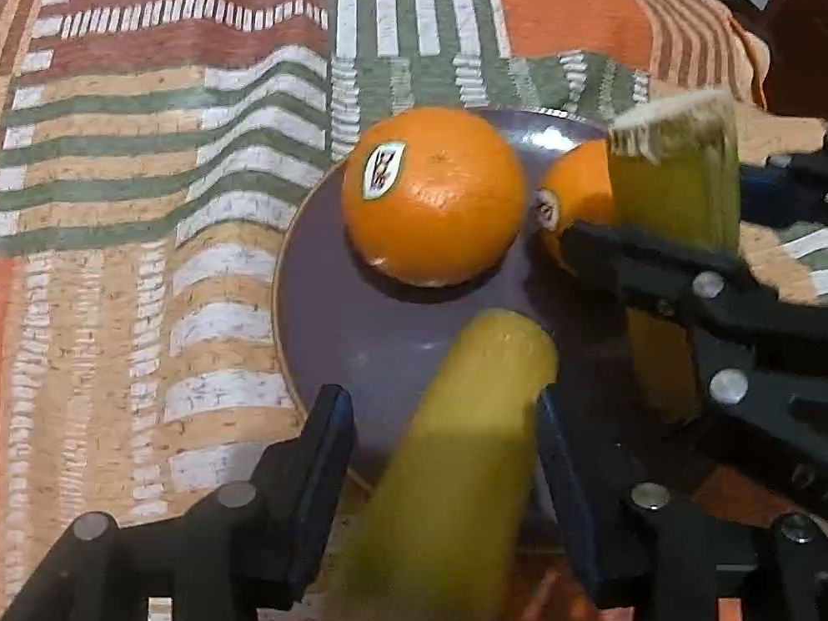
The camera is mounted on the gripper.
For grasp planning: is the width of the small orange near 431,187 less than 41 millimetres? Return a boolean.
false

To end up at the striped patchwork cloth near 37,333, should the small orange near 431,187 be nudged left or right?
left

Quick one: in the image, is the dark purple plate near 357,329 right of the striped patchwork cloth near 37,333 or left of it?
right

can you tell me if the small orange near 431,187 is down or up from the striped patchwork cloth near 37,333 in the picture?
up

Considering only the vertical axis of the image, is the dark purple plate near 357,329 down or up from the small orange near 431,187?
down

